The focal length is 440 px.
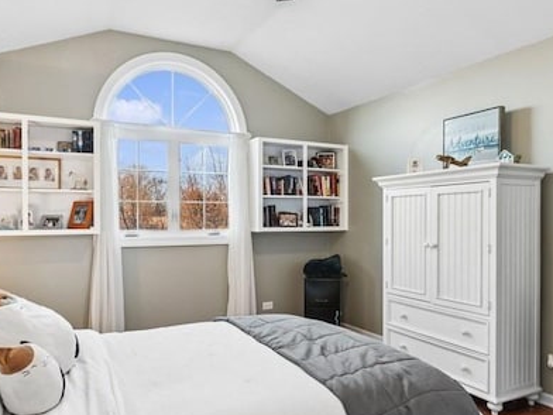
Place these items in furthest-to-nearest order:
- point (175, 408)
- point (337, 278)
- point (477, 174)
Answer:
1. point (337, 278)
2. point (477, 174)
3. point (175, 408)

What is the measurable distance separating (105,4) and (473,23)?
2618 millimetres

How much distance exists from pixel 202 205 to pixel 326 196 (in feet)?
4.28

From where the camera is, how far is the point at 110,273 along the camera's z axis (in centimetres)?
347

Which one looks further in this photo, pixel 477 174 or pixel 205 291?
pixel 205 291

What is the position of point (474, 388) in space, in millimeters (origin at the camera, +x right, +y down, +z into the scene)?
(1301, 1211, 3006)

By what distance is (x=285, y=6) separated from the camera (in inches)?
136

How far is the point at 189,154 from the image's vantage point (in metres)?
4.10

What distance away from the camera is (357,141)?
4645 millimetres

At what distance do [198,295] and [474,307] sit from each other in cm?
229

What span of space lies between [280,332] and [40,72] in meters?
2.88

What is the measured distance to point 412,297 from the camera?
11.5 ft

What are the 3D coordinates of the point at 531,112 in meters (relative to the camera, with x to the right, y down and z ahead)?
(1.74, -0.65, 3.28)

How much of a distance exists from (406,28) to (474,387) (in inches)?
101

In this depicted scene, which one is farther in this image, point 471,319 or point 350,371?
point 471,319

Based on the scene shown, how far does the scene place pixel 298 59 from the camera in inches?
164

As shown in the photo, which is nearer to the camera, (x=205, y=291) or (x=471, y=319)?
(x=471, y=319)

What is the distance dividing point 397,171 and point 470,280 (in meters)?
1.42

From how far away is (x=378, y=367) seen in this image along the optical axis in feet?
5.81

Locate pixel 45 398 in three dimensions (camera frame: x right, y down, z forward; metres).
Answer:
(-0.76, 0.63, 1.33)

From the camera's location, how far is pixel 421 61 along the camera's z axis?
3745mm

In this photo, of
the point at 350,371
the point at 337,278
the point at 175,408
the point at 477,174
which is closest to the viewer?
the point at 175,408

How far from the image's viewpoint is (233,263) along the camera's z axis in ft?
13.5
